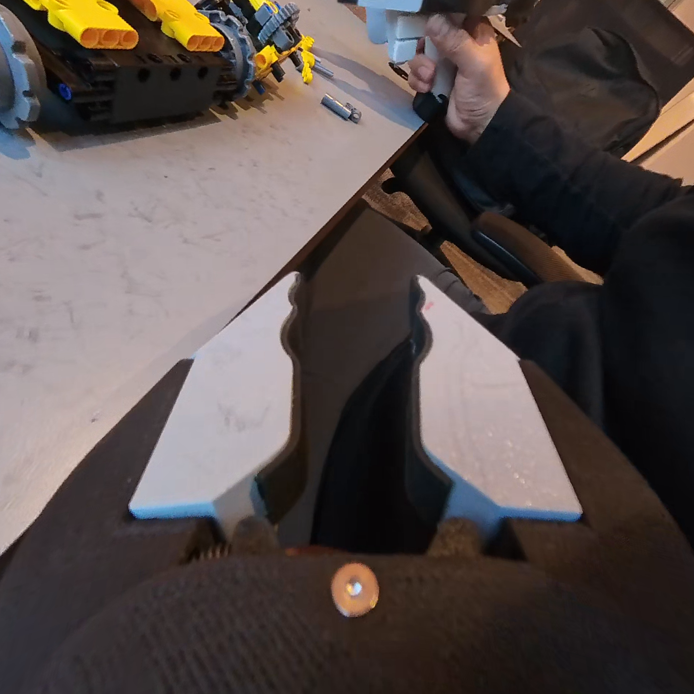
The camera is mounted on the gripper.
Depth reading at the surface at column 299, row 1? Approx. 15.3 in
Quick one: depth of the surface at column 289, row 433? Approx. 3.0 in
Could you work out the distance between the surface at column 299, row 1 and the surface at column 265, row 477? Approx. 20.0 in
What's the camera's distance to the surface at column 265, row 477? Approx. 2.8 in
